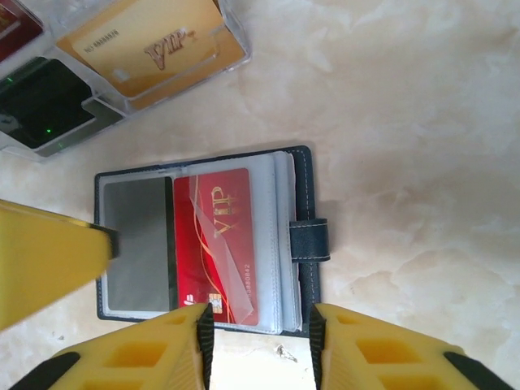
For this image, determine the depth of the orange-gold card at (140, 44). Report lengths in inches. No need to be exact. Just the number.
Answer: 7
How far from the red VIP card at (212, 202) is the orange-gold card at (140, 44)? Report lengths in inches. No need to be exact. Just the number.
Answer: 4
